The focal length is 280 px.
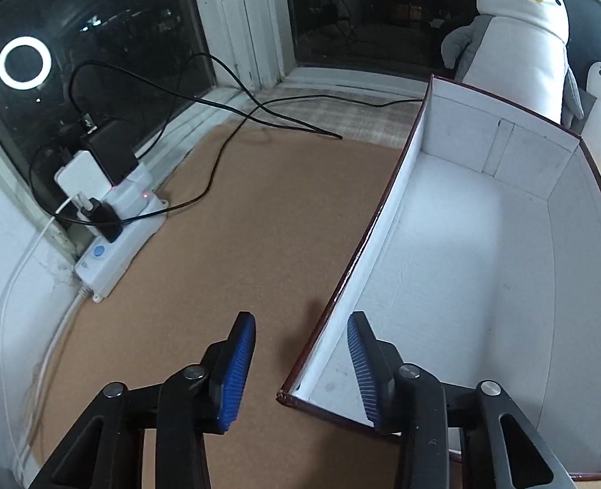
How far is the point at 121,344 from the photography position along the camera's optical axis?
0.664 ft

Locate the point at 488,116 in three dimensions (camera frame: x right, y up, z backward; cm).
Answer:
(19.8, 13.6, -22.3)

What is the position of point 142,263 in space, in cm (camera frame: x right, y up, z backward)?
(-16.3, -1.9, -25.3)

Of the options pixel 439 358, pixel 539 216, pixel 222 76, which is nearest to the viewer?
pixel 439 358

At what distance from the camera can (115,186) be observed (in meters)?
0.242

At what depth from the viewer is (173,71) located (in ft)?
1.131

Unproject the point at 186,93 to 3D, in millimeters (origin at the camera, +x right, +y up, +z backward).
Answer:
(-191, 253, -391)

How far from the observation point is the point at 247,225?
26.6 centimetres

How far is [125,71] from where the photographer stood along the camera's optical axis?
0.264 m

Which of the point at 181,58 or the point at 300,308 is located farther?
the point at 181,58

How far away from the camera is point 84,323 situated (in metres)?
0.216

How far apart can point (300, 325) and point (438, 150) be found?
10.05 inches

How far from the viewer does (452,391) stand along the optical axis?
6.7 centimetres

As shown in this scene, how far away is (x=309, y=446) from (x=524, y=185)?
0.352 metres

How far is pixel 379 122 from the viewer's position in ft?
1.164

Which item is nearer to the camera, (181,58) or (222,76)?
(181,58)

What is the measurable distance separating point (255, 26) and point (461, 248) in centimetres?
46.1

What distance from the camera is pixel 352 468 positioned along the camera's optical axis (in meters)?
0.137

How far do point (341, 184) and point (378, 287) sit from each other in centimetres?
12.4

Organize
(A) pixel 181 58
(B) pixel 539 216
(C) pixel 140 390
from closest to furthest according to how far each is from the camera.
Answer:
(C) pixel 140 390 < (B) pixel 539 216 < (A) pixel 181 58

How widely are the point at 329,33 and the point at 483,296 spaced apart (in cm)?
47.8

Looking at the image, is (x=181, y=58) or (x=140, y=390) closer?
(x=140, y=390)

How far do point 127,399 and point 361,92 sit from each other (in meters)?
0.490
